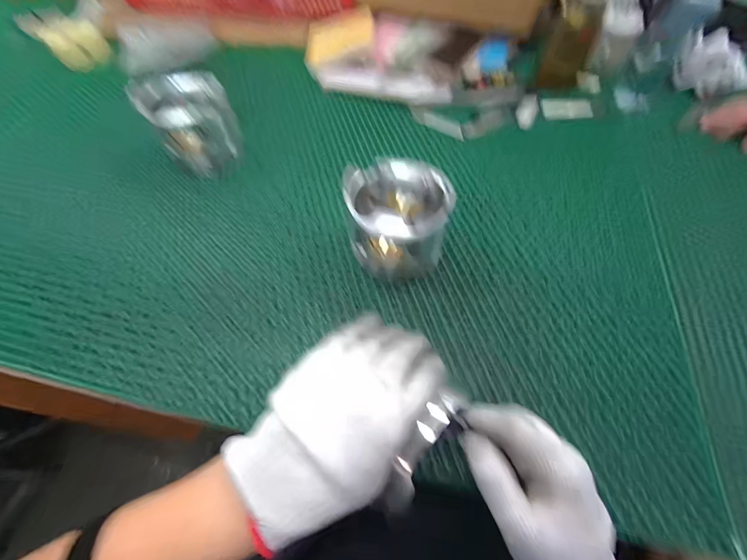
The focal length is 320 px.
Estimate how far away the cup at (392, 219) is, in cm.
37.9
